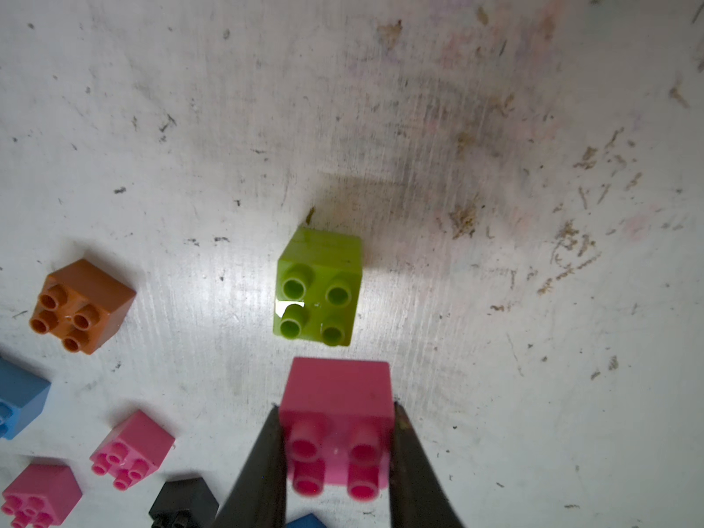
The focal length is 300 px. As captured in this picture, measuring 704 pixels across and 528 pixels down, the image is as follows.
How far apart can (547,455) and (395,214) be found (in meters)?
0.182

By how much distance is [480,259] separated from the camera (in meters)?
0.150

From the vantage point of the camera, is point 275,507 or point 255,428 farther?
point 255,428

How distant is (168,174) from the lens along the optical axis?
5.24 inches

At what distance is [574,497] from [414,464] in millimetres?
223

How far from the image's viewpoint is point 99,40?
0.114 meters

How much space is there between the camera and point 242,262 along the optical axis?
14.9 cm

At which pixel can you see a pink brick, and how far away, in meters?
(338, 387), 0.093 meters

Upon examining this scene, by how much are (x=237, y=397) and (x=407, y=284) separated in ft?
0.404

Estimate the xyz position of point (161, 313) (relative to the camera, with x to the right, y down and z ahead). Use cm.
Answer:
(-10.6, 2.5, 15.9)

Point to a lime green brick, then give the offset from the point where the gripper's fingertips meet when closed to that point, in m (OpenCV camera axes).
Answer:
(320, 283), offset (-0.008, -0.042, 0.016)

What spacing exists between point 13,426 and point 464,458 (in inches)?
10.90

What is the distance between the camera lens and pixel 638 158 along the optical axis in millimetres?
134

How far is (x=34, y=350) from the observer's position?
16.8cm

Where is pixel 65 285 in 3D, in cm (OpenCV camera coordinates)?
(-13.6, 0.9, 13.4)

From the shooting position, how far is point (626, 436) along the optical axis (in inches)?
7.61

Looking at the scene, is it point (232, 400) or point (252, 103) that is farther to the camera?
point (232, 400)

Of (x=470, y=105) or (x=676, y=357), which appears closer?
(x=470, y=105)

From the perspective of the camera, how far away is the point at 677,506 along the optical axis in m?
0.218
